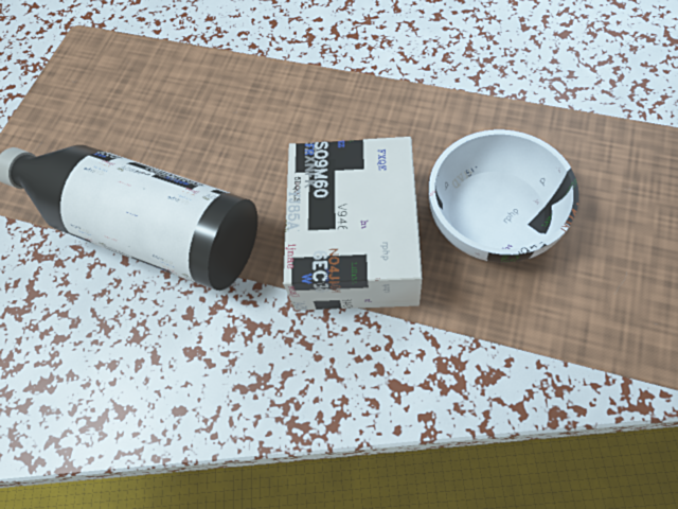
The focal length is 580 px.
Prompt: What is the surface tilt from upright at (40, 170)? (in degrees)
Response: 61°

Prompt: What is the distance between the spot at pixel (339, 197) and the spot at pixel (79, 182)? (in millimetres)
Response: 181 millimeters

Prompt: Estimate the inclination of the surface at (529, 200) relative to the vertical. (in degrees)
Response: 90°

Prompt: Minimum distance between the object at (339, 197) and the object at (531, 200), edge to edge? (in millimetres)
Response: 11 millimeters

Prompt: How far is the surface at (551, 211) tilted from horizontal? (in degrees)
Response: 49°

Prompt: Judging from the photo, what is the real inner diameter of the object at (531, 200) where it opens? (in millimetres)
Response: 95 millimeters

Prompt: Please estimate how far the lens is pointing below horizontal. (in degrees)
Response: 63°

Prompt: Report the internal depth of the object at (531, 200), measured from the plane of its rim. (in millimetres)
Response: 31 millimeters

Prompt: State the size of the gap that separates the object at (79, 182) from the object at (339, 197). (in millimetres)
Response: 26 millimeters

